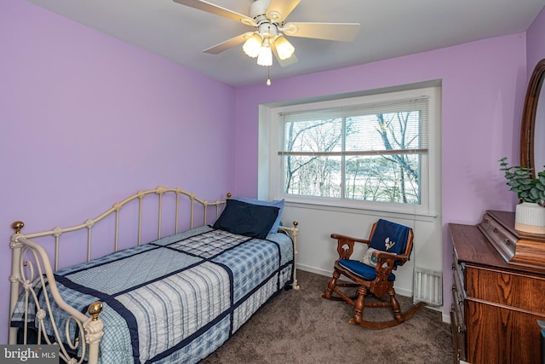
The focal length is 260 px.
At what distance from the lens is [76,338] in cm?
124

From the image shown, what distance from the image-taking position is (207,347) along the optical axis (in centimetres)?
167

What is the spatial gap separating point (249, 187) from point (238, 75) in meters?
1.36

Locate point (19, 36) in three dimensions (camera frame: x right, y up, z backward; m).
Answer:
(-1.60, 0.92, -1.62)

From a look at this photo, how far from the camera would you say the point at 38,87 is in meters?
1.71

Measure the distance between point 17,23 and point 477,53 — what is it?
10.8ft

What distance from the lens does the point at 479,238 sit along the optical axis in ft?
5.76

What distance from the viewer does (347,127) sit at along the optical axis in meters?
3.01

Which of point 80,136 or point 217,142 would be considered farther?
point 217,142

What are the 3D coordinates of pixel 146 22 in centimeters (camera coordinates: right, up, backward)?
(-92, 116, -187)

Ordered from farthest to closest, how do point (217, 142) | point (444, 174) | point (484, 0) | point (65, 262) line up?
point (217, 142) > point (444, 174) > point (65, 262) > point (484, 0)

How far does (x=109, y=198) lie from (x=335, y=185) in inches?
91.8

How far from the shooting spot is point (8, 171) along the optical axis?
160cm

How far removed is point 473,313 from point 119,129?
271 cm

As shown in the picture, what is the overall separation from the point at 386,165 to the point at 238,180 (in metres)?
1.84

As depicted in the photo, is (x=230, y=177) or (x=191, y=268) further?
(x=230, y=177)

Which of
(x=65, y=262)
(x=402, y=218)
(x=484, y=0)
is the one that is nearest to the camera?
(x=484, y=0)

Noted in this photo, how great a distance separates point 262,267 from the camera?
220cm

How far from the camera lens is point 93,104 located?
6.51 ft

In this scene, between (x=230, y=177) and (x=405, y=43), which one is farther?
(x=230, y=177)

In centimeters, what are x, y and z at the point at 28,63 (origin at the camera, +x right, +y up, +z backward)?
(-158, 77, -166)

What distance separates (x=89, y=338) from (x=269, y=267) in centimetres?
146

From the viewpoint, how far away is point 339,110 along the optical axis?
302 cm
